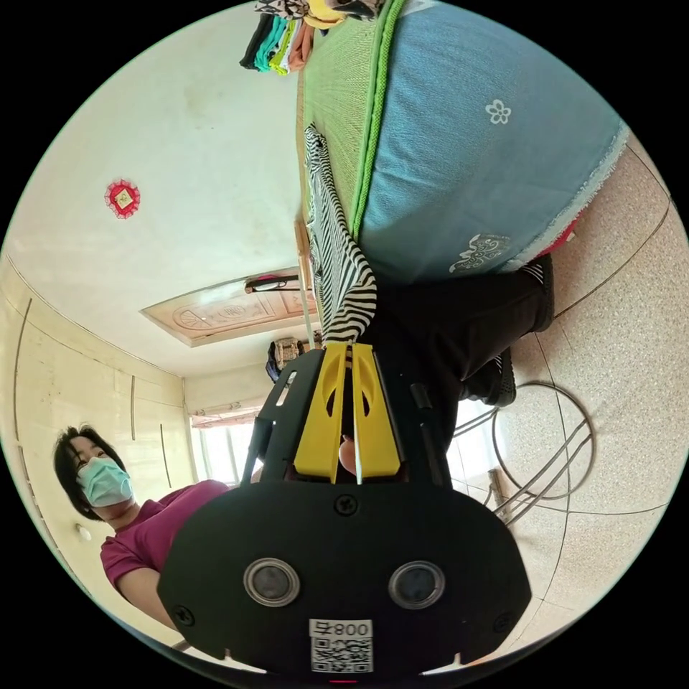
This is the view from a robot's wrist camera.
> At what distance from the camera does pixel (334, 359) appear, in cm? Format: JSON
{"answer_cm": 10.4}
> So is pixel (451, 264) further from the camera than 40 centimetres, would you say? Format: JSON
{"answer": false}
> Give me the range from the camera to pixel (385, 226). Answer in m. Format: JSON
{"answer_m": 0.189}
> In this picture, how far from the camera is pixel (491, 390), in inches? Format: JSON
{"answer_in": 19.2}
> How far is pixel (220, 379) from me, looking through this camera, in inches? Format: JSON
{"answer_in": 137.9}
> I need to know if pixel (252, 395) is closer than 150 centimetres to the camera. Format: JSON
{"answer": false}
